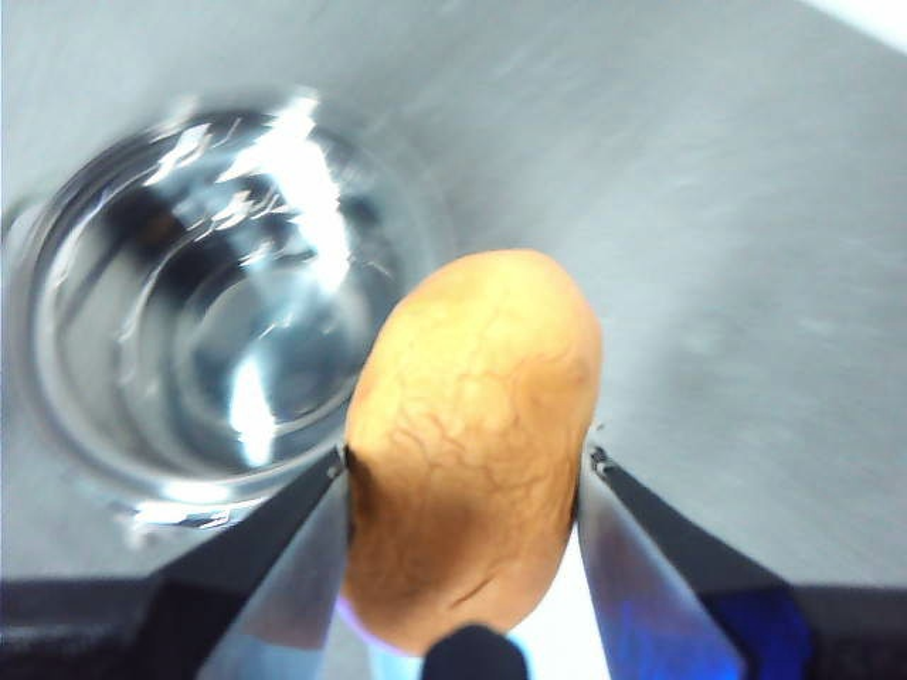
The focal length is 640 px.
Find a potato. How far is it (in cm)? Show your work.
Position in the image: (474, 404)
Endpoints: (348, 427), (576, 473)
Span in the image = √((576 - 348)² + (473 - 427)²) = 233 px
Real span ≈ 4.4 cm
Depth = focal length × real span / span in the image = 640 × 4.4 / 233 = 12.1 cm
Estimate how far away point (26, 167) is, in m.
0.526
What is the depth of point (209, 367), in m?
0.460
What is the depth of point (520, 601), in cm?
11.4
